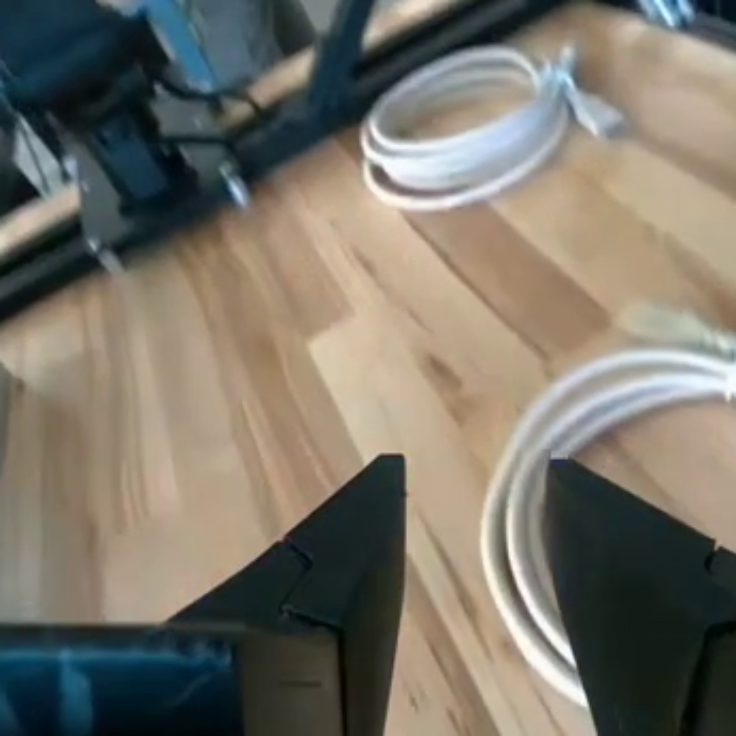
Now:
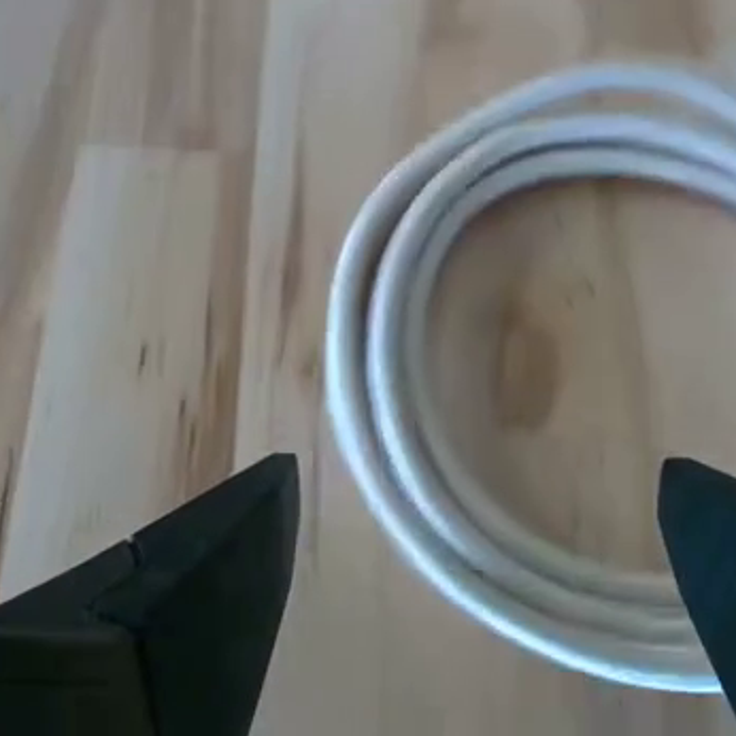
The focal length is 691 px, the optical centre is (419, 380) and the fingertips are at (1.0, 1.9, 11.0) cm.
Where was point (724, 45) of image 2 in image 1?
[617, 316]
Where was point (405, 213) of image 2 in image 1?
[507, 504]
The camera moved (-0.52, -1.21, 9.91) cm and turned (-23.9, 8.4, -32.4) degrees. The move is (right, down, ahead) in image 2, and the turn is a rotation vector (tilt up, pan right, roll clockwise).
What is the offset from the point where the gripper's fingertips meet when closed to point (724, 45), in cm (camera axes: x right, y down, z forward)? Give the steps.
Same point in image 1: (617, 316)
Lens distortion: small
Corrected for the turn = (617, 316) rotated by (23.9, -8.4, 32.4) degrees = (616, 122)
Parallax in x = 616 − 724 = -108 px
Pixels from centre = 616 − 419 = 197 px
Depth = (focal length × move right − pixels from centre × move ahead) / parallax = (691 × (-0.52) − 197 × 9.91) / (-108) = (-359.32 − 1952.27) / (-108) = -2311.59 / (-108) = 21.4 cm
Right of the camera ≈ 9.6 cm
Down from the camera ≈ -10.5 cm
From the fingertips = (right, down, depth) − fingertips = (9.6, -10.5, 21.4) − (1.0, 1.9, 11.0) = (8.6, -12.4, 10.4) cm
Is that point where the fingertips would close? no
